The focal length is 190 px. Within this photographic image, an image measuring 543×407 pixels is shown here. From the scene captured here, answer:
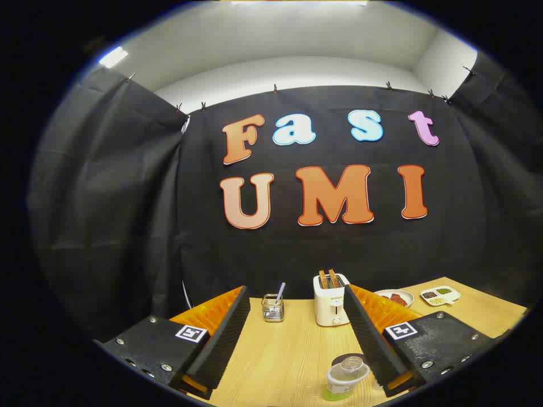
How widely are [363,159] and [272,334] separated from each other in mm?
873

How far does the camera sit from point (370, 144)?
0.762 m

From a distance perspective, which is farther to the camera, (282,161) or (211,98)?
(211,98)

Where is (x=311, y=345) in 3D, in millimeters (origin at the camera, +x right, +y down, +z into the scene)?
(86, 423, 335)

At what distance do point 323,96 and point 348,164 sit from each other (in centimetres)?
53.9

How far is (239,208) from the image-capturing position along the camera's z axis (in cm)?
86.1

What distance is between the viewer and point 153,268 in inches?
27.95

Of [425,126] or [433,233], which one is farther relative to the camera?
[425,126]

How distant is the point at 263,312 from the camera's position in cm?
51.4

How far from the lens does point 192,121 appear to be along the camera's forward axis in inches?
42.52

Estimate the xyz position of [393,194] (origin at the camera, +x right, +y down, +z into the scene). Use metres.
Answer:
(0.536, -0.054, 0.690)

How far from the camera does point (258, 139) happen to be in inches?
35.85

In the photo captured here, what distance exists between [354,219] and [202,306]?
2.395ft

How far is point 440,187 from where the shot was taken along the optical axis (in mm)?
628

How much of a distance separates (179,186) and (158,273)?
21.80 inches

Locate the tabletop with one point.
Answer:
(280, 362)

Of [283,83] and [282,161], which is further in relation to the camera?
[283,83]

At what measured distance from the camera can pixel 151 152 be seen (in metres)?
0.839
